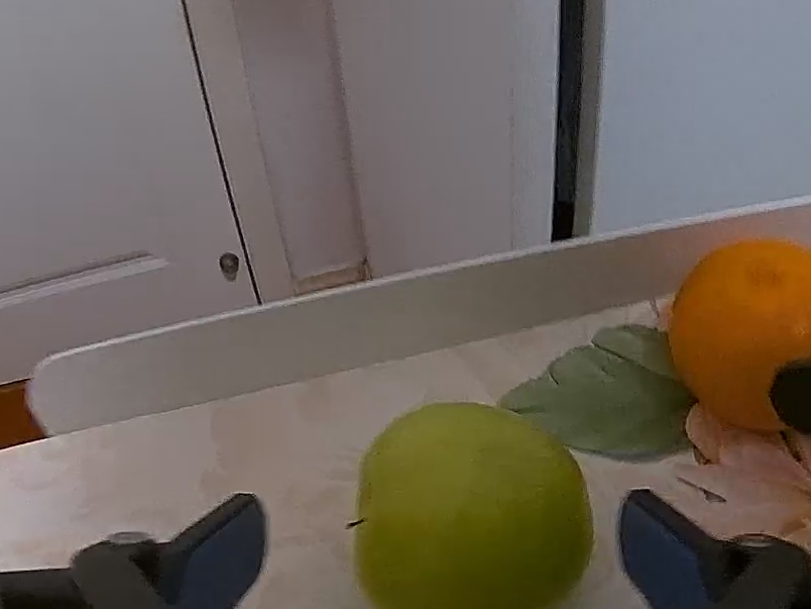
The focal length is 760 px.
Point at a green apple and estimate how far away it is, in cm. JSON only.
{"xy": [473, 530], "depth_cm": 14.7}
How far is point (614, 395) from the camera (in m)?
0.222
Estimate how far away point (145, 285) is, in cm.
121.1
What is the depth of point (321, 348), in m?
0.221
